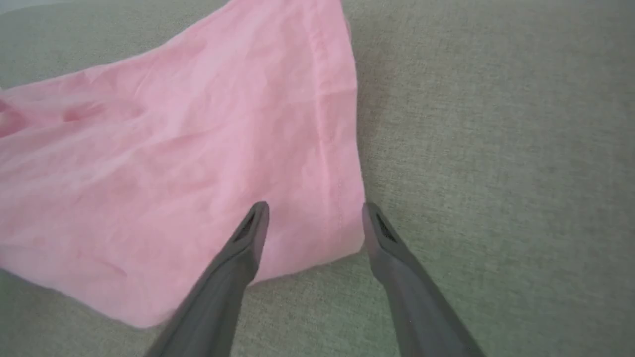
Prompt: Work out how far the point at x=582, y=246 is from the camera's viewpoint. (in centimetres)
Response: around 10.8 centimetres

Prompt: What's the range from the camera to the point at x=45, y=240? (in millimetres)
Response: around 147 millimetres

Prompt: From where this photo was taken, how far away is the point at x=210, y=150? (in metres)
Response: around 0.146 metres

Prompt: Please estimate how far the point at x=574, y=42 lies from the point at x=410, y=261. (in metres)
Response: around 0.190 metres

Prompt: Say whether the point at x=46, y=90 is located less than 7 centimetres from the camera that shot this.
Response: nope

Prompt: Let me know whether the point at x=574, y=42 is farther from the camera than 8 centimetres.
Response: yep

